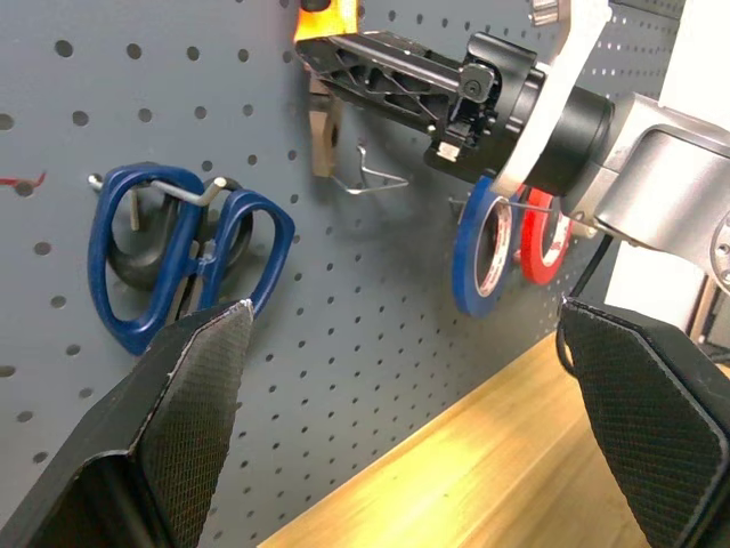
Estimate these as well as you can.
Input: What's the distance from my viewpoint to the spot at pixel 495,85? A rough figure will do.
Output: 18 centimetres
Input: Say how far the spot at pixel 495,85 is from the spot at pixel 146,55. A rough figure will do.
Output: 14 centimetres
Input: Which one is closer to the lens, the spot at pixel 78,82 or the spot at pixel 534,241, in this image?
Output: the spot at pixel 78,82
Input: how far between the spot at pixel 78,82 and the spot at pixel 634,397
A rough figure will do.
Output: 21 centimetres
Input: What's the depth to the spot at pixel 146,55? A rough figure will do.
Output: 19 centimetres
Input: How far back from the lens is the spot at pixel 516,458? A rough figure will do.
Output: 40 centimetres
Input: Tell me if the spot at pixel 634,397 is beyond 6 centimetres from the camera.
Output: yes
